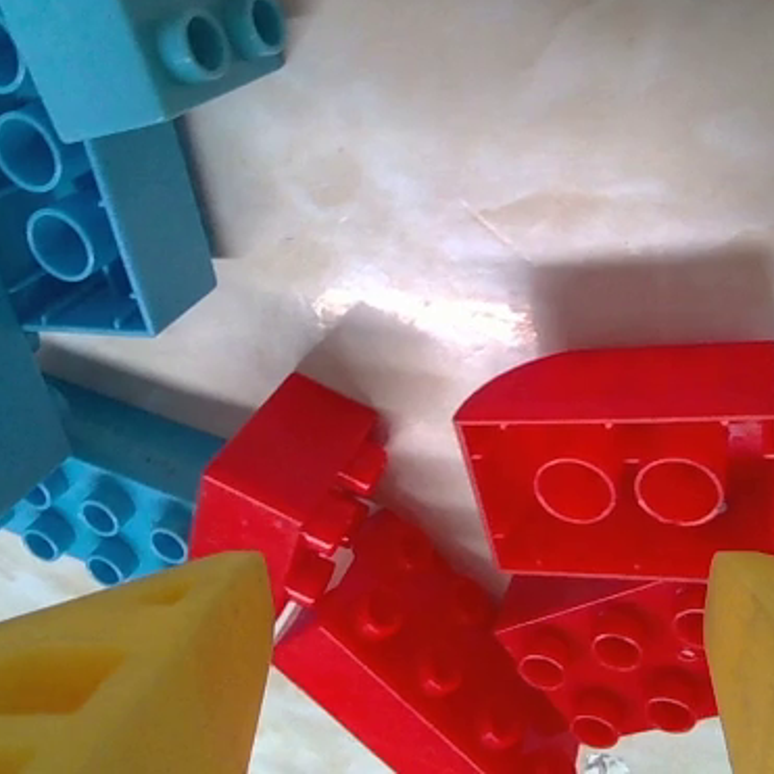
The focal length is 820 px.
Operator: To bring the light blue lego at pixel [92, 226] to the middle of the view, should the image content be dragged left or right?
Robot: Right
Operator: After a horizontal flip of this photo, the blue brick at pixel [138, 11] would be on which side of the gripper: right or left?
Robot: Right
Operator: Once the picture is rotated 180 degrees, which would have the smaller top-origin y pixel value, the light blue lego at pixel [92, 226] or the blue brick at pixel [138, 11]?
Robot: The light blue lego
